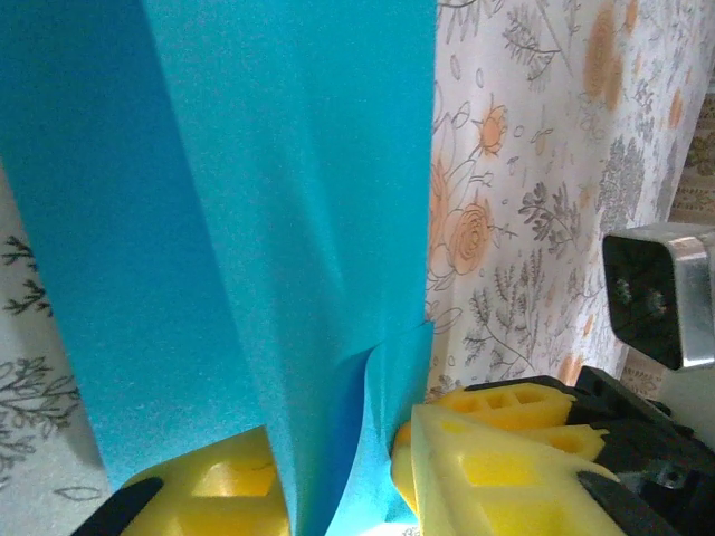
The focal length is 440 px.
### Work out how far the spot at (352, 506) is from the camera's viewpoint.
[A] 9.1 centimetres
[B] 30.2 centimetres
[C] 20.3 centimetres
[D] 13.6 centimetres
D

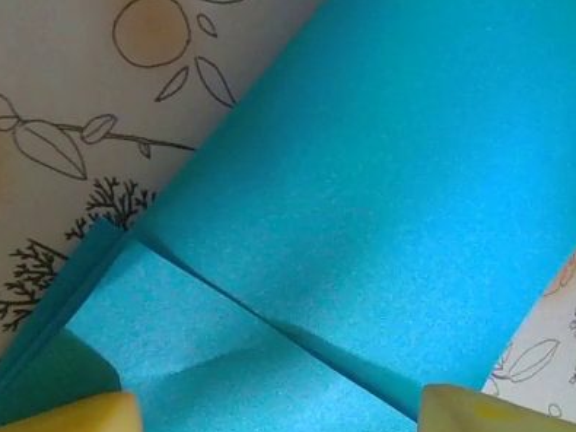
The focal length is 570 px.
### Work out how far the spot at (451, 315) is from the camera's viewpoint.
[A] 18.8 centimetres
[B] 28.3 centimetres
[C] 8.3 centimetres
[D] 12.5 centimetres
D

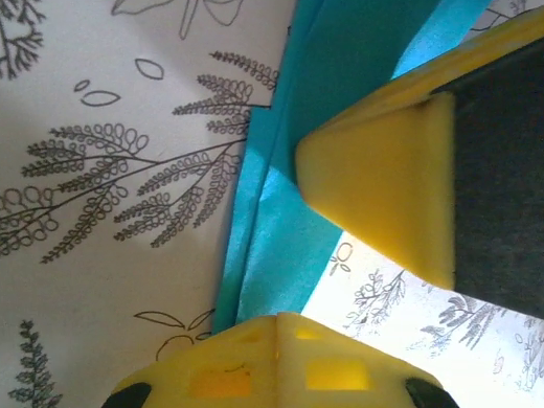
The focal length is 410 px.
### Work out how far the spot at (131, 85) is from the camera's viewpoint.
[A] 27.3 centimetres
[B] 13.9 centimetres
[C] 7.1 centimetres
C

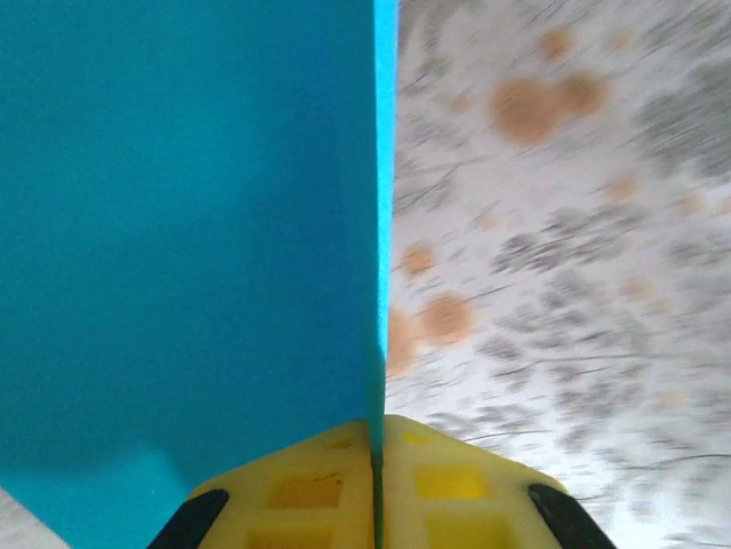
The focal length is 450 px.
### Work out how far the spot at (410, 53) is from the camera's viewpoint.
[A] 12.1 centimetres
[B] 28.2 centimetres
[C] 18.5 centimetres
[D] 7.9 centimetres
B

